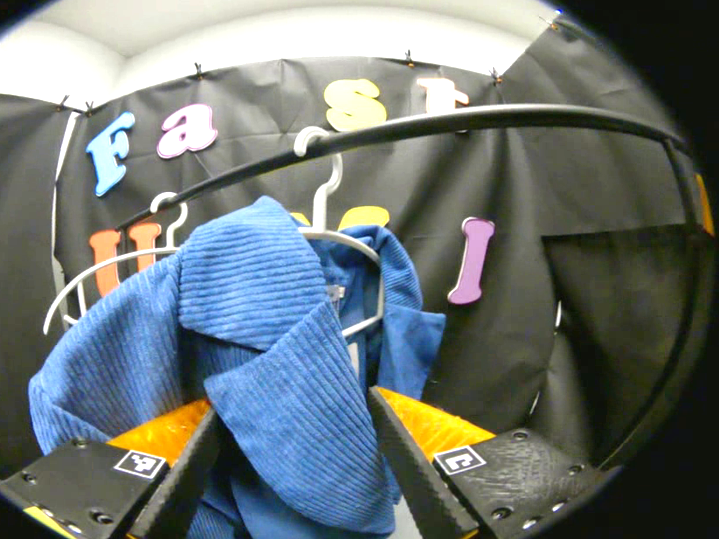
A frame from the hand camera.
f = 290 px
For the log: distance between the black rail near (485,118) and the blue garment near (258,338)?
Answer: 0.178 m
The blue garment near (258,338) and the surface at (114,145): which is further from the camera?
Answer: the surface at (114,145)
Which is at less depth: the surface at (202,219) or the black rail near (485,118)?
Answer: the black rail near (485,118)
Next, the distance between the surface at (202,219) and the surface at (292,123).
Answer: 0.398 m
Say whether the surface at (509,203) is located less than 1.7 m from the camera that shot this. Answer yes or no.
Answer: yes
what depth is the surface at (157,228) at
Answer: 0.629 m
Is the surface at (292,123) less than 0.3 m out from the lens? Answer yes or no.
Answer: no
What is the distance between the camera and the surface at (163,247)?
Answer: 0.644 m
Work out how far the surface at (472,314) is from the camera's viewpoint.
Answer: 0.770 m
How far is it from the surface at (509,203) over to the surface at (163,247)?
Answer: 1.062 m
